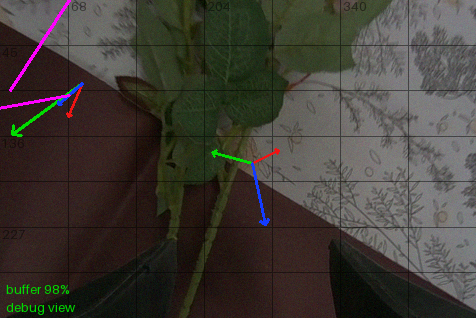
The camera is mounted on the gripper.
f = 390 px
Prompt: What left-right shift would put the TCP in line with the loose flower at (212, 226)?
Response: The lateral shift required before the jaws line up with the loose flower at (212, 226) is 2.4cm left.

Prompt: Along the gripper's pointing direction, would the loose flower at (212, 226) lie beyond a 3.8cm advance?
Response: yes

